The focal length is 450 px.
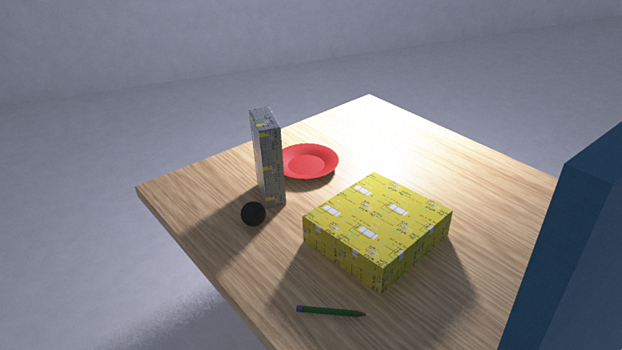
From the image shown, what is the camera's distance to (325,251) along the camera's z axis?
0.788m

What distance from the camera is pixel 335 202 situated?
2.706 feet

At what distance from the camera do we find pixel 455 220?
863mm

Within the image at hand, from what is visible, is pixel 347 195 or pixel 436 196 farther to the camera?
pixel 436 196

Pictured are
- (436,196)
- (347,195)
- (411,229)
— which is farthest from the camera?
(436,196)

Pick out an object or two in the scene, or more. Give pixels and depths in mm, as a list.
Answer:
- ball (253,214): 836 mm
- box (376,229): 760 mm
- pencil (329,311): 684 mm
- plate (308,160): 1047 mm

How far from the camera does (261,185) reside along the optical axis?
0.920 meters

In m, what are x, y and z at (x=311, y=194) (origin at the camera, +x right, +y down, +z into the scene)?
(0.002, 0.041, 0.946)

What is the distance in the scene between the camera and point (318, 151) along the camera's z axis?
1.066 m

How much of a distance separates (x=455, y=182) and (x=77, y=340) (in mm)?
1220

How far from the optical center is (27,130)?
2531 mm

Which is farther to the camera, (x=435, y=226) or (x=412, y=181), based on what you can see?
(x=412, y=181)

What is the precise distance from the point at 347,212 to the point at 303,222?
79 millimetres

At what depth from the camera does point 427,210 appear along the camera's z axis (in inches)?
31.42

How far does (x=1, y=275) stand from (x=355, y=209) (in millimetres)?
1474

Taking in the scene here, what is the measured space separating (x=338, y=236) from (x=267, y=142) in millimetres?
218

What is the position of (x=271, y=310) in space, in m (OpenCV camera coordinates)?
(-0.061, 0.212, 0.700)

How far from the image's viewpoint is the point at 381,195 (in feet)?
2.745
